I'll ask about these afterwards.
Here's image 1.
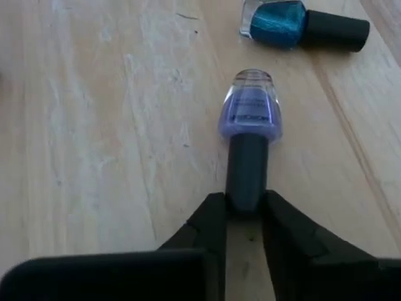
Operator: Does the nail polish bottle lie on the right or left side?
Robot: right
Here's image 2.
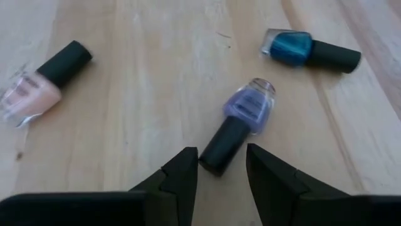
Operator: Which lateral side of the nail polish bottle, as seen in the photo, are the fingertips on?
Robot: right
